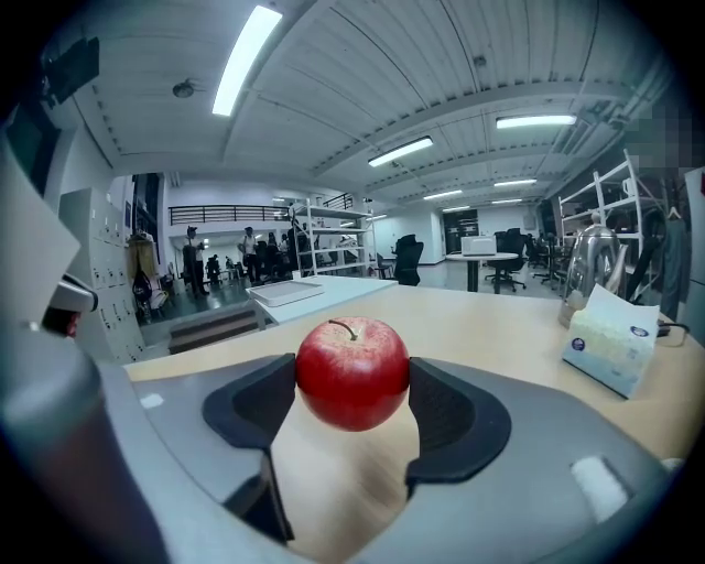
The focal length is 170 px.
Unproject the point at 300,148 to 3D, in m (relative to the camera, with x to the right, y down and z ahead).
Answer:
(-0.939, -2.218, 2.393)

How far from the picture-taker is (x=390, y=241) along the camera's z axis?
5492 millimetres

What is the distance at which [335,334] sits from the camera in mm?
93

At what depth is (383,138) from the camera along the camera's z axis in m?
2.09

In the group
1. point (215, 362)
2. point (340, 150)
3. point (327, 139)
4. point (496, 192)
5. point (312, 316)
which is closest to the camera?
point (215, 362)

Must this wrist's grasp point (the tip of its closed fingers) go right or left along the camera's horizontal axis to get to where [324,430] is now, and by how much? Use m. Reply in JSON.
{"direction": "left", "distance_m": 0.025}

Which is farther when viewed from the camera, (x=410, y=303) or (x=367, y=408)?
(x=410, y=303)

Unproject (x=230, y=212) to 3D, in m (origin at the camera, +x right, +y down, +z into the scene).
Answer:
(-4.505, -2.339, 5.037)

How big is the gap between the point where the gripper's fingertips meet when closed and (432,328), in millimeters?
290

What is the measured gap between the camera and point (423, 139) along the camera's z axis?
1.89m

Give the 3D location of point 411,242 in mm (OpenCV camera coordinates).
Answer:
(829, -486, 2331)

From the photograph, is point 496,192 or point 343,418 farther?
point 496,192

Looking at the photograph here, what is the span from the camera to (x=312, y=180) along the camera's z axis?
339.0 cm

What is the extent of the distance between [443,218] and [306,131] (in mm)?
4738

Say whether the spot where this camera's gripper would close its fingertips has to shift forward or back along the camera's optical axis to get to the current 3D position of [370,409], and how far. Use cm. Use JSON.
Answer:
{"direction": "back", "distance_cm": 2.9}

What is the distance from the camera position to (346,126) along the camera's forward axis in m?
1.98

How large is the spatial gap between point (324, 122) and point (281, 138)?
742 mm

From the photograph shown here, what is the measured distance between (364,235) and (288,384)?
171.40 inches

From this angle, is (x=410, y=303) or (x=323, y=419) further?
(x=410, y=303)

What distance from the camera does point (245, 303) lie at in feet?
8.08

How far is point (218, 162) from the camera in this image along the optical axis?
1.97 meters

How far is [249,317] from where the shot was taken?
7.185 feet

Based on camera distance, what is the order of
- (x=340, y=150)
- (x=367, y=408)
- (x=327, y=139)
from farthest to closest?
(x=340, y=150), (x=327, y=139), (x=367, y=408)

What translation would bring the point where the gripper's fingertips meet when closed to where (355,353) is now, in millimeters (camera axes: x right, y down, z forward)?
(7, -15, -28)

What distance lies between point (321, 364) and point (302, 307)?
495mm

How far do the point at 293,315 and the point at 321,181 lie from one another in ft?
12.98

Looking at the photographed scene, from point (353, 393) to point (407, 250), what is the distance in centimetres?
246.4
